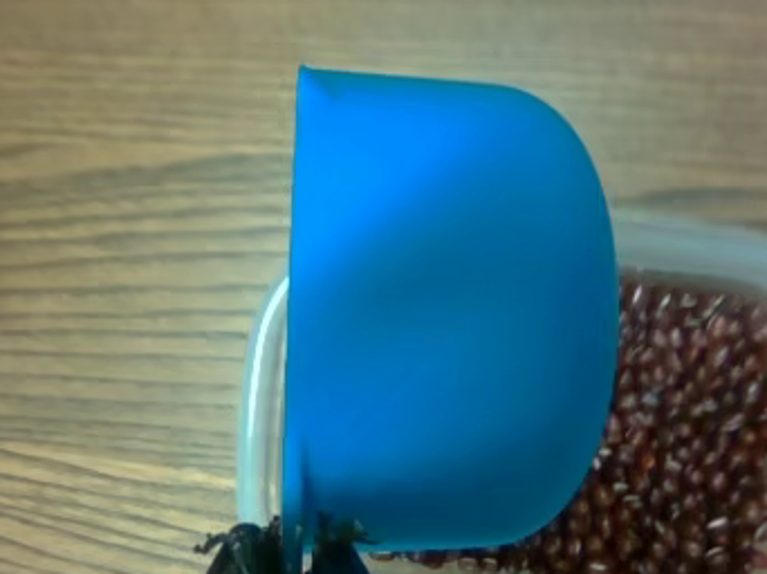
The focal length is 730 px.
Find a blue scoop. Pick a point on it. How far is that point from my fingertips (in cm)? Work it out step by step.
Where the fingertips would meet: pixel (306, 566), depth ≈ 9.5 cm
Blue scoop: pixel (451, 250), depth ≈ 9.9 cm
Ahead = object depth - fingertip depth = 9.9 - 9.5 = 0.4 cm
Right of the fingertips ≈ 2.0 cm
Down from the fingertips ≈ -4.2 cm
Total distance = √(ahead² + right² + down²) = √(0.4² + 2.0² + (-4.2)²) = 4.7 cm
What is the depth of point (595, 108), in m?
0.25
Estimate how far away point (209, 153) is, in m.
0.27
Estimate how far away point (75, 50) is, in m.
0.28
